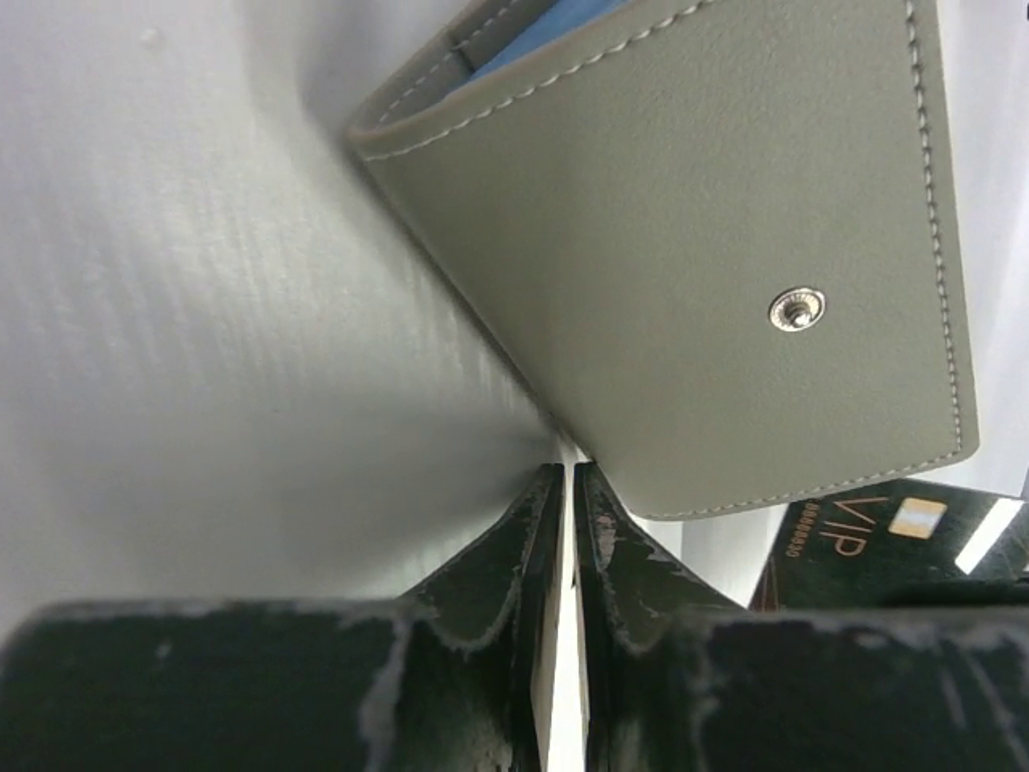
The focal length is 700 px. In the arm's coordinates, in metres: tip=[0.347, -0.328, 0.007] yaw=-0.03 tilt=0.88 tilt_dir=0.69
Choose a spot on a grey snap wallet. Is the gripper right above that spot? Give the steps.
Grey snap wallet: at (668, 188)
Spot straight below the gripper: (557, 471)
Error right in the image ~ -0.010 m (measured parallel to the ground, though from here the point appears right of the landing spot)
Error up in the image ~ 0.061 m
Image right, in the arm's axes = (cos(yaw), sin(yaw)) = (cos(-0.03), sin(-0.03)) = (1.000, -0.030)
Image up, in the arm's axes = (-sin(yaw), cos(yaw)) = (0.030, 1.000)
Move = error right * image right + error up * image up = -0.010 * (1.000, -0.030) + 0.061 * (0.030, 1.000) = (-0.008, 0.061) m
New position = tip + move = (0.347, -0.328) + (-0.008, 0.061) = (0.339, -0.267) m
Distance to move = sqrt((-0.008)**2 + 0.061**2) = 0.062 m
Lined up (within 0.02 m)? 0.062 >= 0.02, so no
